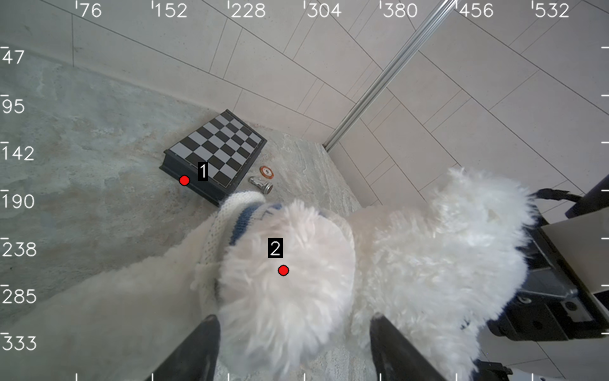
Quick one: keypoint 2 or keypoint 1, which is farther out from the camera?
Keypoint 1
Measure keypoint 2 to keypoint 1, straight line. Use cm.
About 36 centimeters
